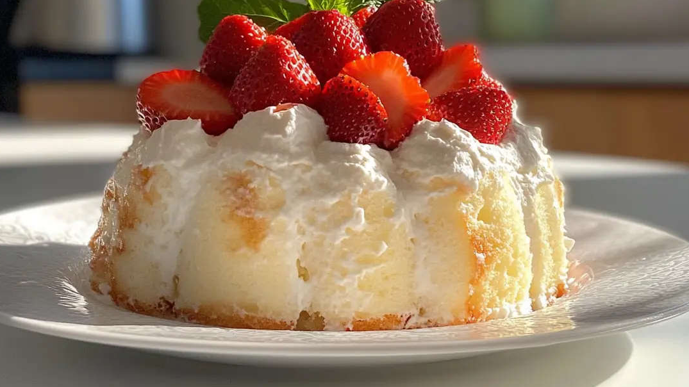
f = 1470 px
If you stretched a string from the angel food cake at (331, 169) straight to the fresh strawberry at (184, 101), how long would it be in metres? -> ~0.074 meters
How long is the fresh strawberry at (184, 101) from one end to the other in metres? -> ~0.040 meters
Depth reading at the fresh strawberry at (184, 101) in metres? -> ~0.570 meters
